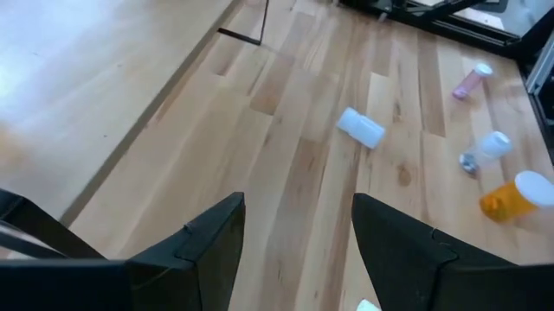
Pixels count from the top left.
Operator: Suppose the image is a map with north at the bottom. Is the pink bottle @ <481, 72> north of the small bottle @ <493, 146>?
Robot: No.
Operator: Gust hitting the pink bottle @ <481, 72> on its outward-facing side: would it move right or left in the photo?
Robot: Left.
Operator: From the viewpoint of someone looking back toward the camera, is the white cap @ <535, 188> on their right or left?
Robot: Left.
